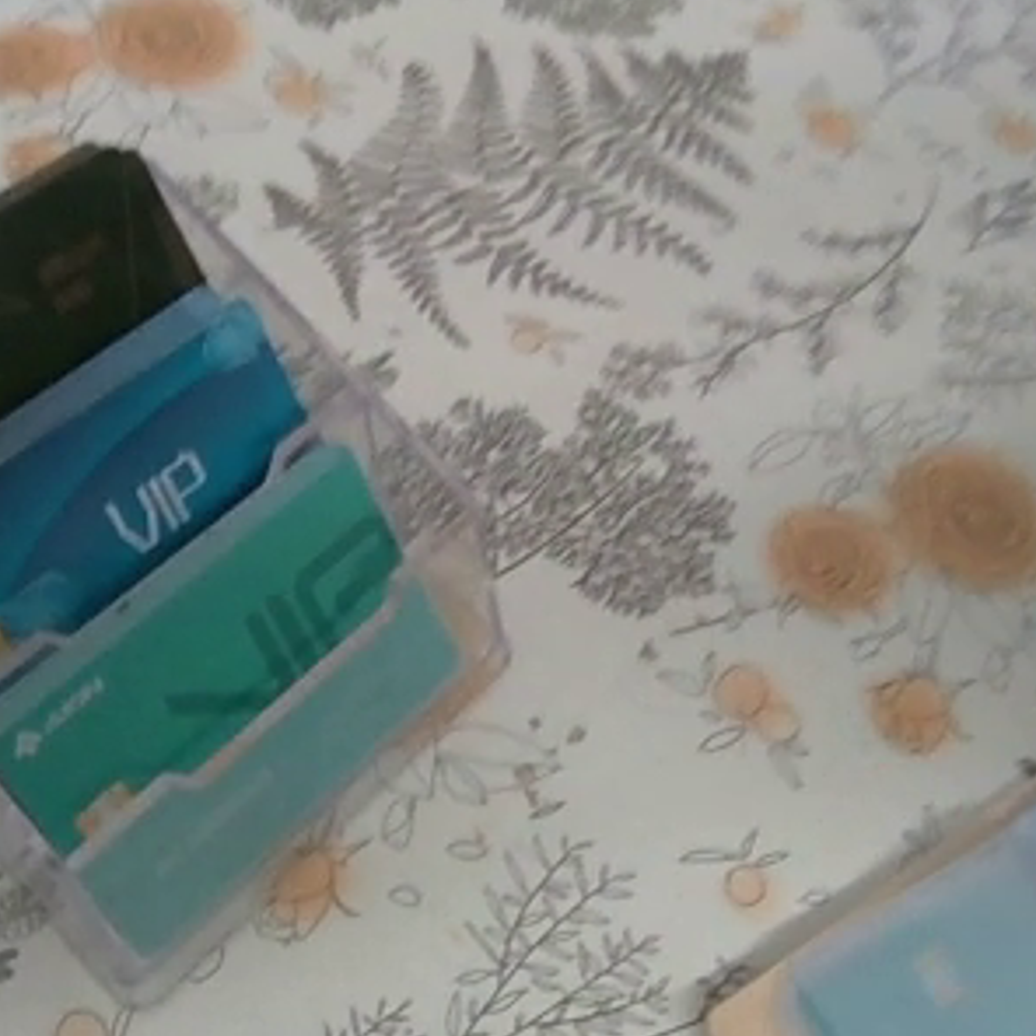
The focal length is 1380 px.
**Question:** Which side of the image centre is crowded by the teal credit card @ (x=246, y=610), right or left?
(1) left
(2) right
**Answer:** 1

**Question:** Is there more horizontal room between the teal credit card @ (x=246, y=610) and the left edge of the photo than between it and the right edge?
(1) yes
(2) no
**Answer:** 2

